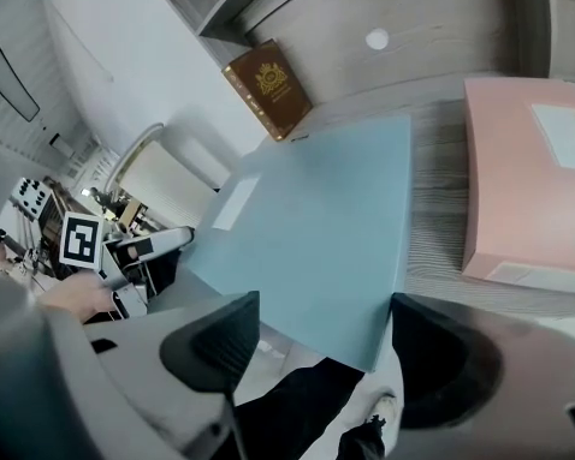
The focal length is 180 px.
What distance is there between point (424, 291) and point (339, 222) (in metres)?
0.094

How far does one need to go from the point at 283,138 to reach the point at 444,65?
0.427 metres

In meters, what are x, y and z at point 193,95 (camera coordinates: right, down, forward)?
(-0.459, -0.589, 0.673)

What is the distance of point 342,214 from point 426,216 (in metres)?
0.099

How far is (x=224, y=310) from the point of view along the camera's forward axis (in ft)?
0.234

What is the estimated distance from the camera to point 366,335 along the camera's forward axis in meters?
0.081

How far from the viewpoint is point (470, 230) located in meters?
0.094

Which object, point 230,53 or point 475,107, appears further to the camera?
point 230,53

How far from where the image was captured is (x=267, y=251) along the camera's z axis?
0.450 ft

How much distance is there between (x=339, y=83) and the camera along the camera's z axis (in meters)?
0.369

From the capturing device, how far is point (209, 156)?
3.801 feet

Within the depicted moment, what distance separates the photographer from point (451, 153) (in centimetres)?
14.8

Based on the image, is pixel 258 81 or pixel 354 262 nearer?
pixel 354 262

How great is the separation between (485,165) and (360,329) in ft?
0.461

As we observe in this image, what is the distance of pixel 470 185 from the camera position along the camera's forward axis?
0.111m

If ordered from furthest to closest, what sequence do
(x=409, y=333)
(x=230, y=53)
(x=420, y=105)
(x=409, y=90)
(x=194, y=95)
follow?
1. (x=194, y=95)
2. (x=230, y=53)
3. (x=409, y=90)
4. (x=420, y=105)
5. (x=409, y=333)

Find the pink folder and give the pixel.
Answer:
(561,197)

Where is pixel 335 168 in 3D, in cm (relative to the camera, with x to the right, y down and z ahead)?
(3.7, -4.9, 13.6)
